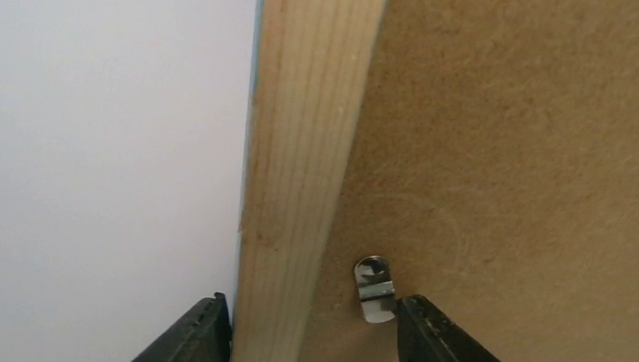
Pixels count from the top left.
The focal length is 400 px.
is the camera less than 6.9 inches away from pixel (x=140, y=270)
no
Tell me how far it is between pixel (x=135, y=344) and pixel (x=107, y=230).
Somewhere around 5.6 inches.
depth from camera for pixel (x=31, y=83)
It's roughly 13.3 inches from the lens.
